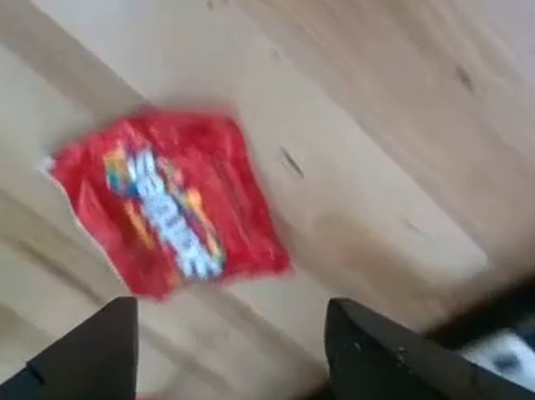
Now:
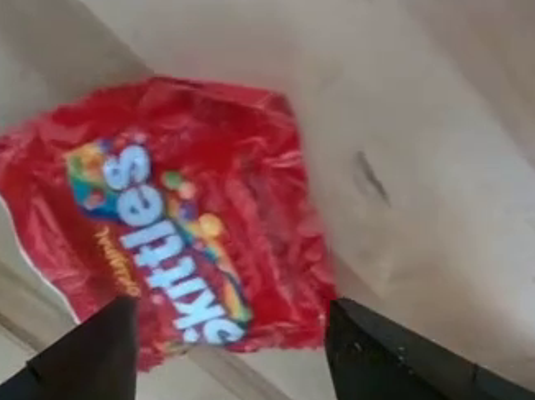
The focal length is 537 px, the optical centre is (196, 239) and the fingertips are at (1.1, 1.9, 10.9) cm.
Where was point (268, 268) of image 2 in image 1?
[234, 224]
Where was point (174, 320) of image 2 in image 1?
[177, 261]
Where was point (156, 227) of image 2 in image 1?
[161, 199]
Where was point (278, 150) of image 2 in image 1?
[232, 149]
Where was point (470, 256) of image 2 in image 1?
[360, 209]
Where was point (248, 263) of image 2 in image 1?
[220, 220]
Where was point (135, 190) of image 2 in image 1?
[147, 178]
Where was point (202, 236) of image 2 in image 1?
[190, 204]
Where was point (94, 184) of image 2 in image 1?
[122, 176]
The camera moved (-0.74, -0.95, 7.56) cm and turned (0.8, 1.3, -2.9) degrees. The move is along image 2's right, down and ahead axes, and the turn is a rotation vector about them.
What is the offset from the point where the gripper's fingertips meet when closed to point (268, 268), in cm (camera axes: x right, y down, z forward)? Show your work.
Same point in image 1: (234, 224)
Lens distortion: small
Without the rotation = (234, 224) rotated by (-0.8, -1.3, 2.9) degrees = (222, 233)
Shift in x = 222 - 268 = -46 px
Pixels from centre = 222 - 196 = 26 px
Depth = (focal length * move right - pixels from centre * move ahead) / shift = (537 * (-0.74) - 26 * 7.56) / (-46) = (-397.38 - 196.56) / (-46) = -593.94 / (-46) = 12.9 cm
Right of the camera = (x - centre x) * depth / focal length = (268 - 196) * 12.9 / 537 = 1.7 cm
Down from the camera = (y - centre y) * depth / focal length = (268 - 239) * 12.9 / 537 = 0.7 cm
From the fingertips = (right, down, depth) - fingertips = (1.7, 0.7, 12.9) - (1.1, 1.9, 10.9) = (0.6, -1.2, 2.0) cm
Would closing now pinch that exact spot? no
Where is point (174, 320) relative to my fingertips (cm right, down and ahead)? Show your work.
Same point in image 1: (177, 261)
Lens distortion: small
Without the rotation = (177, 261) rotated by (-0.8, -1.3, 2.9) degrees = (163, 267)
Shift in y = 267 - 320 = -53 px
Pixels from centre = 267 - 239 = 28 px
Depth = (focal length * move down - pixels from centre * move ahead) / shift = (537 * (-0.95) - 28 * 7.56) / (-53) = (-510.15 - 211.68) / (-53) = -721.83 / (-53) = 13.6 cm
Right of the camera = (x - centre x) * depth / focal length = (174 - 196) * 13.6 / 537 = -0.6 cm
Down from the camera = (y - centre y) * depth / focal length = (320 - 239) * 13.6 / 537 = 2.1 cm
From the fingertips = (right, down, depth) - fingertips = (-0.6, 2.1, 13.6) - (1.1, 1.9, 10.9) = (-1.7, 0.2, 2.7) cm
Would closing now pinch that exact spot? no
